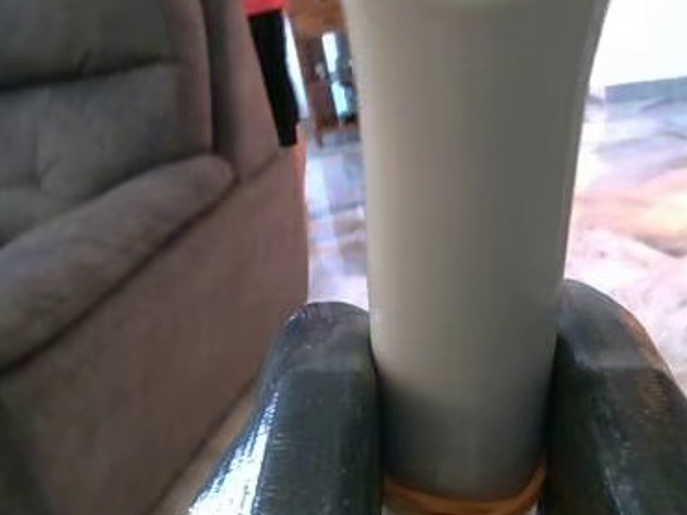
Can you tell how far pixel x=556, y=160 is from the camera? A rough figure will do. Estimated at 7 cm.
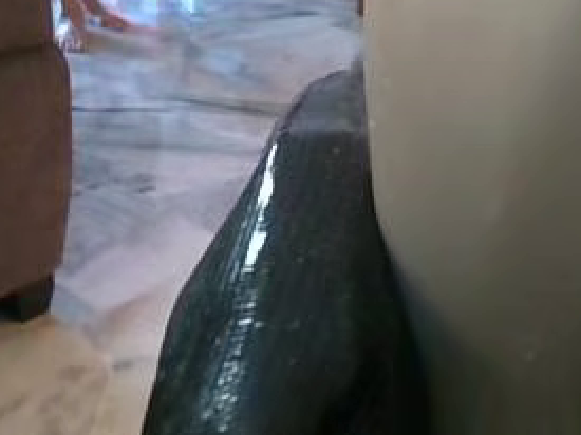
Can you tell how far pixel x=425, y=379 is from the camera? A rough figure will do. Estimated at 6 cm.
